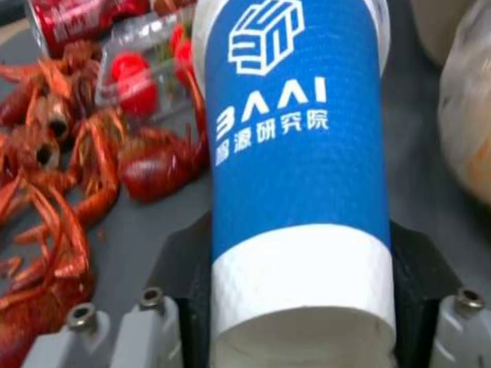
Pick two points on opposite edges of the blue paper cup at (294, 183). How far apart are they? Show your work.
Real size ≈ 5.1 cm
Opposite edges: (213, 185), (385, 182)
Size in the image = √((385 − 213)² + (185 − 182)²) = 172 px
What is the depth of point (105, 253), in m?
0.183
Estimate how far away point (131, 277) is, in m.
0.168
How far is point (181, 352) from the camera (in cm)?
8.5
